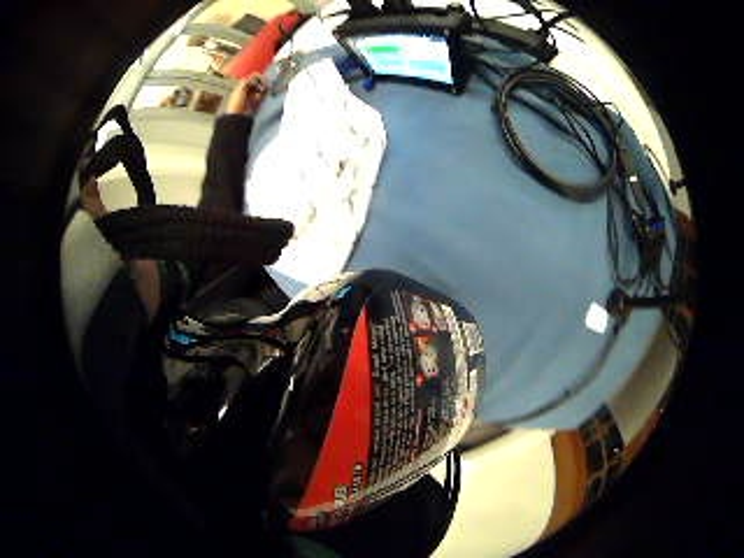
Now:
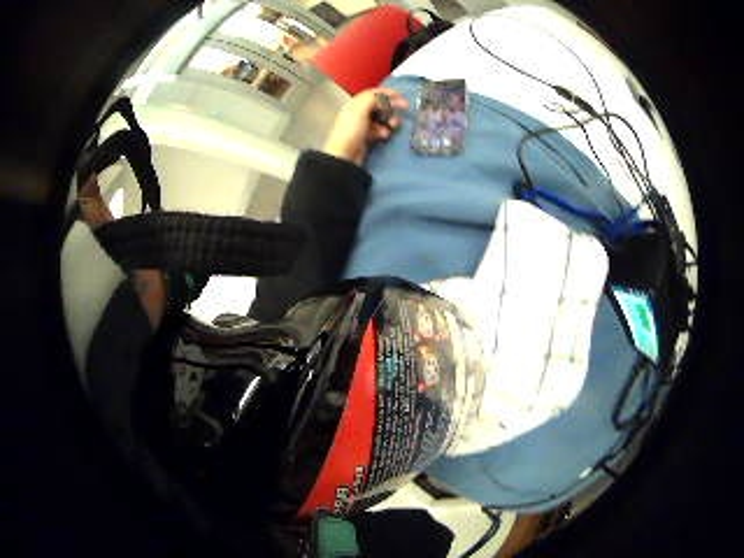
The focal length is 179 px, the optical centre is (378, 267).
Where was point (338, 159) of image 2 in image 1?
[234, 115]
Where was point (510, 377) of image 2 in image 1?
[324, 164]
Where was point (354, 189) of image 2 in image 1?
[240, 127]
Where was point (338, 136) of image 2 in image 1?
[232, 107]
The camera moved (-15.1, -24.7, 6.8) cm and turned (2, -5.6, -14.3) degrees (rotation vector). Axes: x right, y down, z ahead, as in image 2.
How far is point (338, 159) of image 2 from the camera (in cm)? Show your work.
Match in image 1: (234, 115)
Lens distortion: too large to triangulate
Depth by eye ~ 18.7 cm
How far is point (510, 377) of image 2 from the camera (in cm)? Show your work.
Match in image 1: (324, 164)
Lens distortion: too large to triangulate
Depth by eye ~ 13.9 cm
